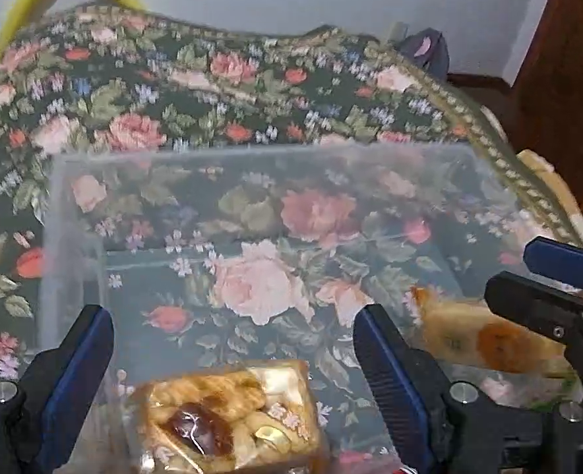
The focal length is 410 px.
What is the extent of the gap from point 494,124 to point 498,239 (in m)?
0.26

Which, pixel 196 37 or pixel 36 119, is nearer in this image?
pixel 36 119

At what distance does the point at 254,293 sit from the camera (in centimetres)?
23.0

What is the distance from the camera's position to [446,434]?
69mm

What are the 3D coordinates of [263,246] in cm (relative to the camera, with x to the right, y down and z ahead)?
(-1.7, 0.6, 25.3)

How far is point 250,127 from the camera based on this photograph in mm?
352

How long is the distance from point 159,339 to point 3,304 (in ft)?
0.31

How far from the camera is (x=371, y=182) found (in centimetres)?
24.6

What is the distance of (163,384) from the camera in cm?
15.4

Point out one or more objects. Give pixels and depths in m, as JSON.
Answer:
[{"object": "biscuit pack", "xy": [227, 428], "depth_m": 0.150}]

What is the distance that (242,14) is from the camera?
1.25 metres

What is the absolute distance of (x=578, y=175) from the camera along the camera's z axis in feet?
5.18

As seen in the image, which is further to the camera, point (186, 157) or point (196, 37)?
point (196, 37)

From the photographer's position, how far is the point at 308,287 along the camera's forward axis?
24.2 centimetres

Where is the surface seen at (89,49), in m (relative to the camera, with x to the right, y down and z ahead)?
(-0.220, -0.208, 0.374)

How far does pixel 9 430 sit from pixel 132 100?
0.32m

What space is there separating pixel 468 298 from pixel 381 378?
0.649 feet

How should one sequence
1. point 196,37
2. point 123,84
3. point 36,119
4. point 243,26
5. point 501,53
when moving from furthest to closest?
point 501,53, point 243,26, point 196,37, point 123,84, point 36,119
